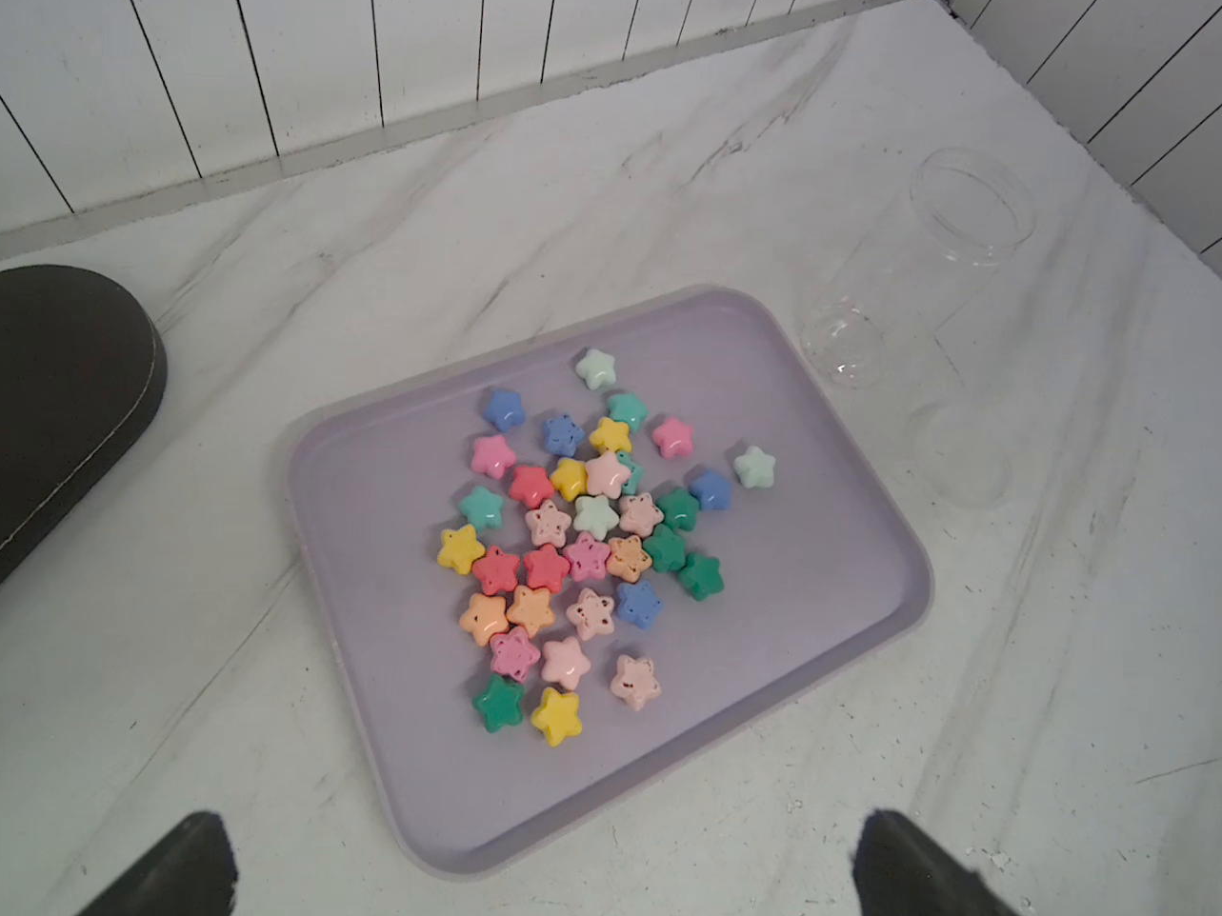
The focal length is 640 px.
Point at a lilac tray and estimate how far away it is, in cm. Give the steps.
Position in the image: (825, 567)
Edges: (344, 678), (825, 401)
Span in the image = sqrt((825 - 344)^2 + (678 - 401)^2) = 555 px
Physical span: about 30.7 cm
Distance = focal length * physical span / span in the image = 640 * 30.7 / 555 = 35.4 cm
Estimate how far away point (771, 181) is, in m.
0.469
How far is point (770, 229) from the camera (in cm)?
45.0
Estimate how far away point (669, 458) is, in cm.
36.1
